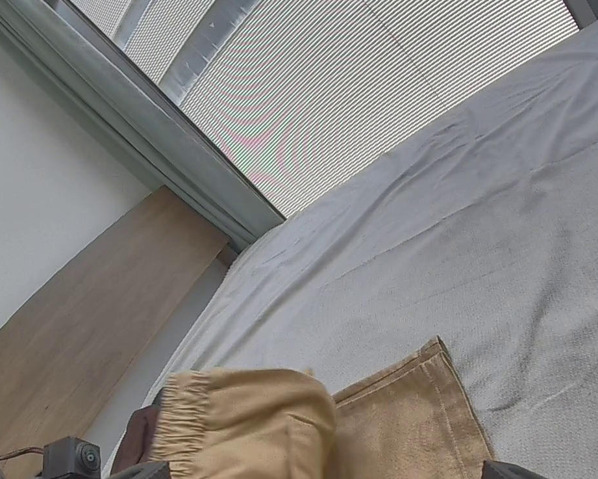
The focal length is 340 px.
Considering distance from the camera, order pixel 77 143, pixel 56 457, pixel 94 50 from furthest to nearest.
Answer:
pixel 77 143
pixel 94 50
pixel 56 457

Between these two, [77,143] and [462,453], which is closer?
[462,453]

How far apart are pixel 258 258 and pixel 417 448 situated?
1024mm

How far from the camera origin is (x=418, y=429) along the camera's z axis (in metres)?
0.225

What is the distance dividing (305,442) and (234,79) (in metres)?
1.320

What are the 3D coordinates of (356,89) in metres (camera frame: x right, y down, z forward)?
(0.191, -0.526, 1.137)

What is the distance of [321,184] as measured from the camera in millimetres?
1358

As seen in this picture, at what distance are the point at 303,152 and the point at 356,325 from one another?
100.6 cm

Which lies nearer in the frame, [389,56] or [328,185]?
[389,56]

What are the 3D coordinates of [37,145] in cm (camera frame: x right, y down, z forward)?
(-108.5, -42.7, 121.5)

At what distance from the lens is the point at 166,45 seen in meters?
1.268

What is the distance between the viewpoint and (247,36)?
115.6 cm

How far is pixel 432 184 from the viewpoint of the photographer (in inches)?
23.21

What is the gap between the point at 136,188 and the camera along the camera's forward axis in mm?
1460

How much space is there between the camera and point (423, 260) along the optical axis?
423 millimetres

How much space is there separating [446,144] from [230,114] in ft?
2.975

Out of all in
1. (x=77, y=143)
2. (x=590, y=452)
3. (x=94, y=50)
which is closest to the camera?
(x=590, y=452)

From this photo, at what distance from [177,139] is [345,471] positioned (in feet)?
4.372

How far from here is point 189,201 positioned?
4.761 feet

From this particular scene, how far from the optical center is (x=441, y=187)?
55.1cm

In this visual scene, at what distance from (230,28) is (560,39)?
1116mm

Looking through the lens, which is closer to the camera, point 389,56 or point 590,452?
point 590,452

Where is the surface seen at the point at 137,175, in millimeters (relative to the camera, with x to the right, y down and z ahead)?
(-731, -303, 1476)
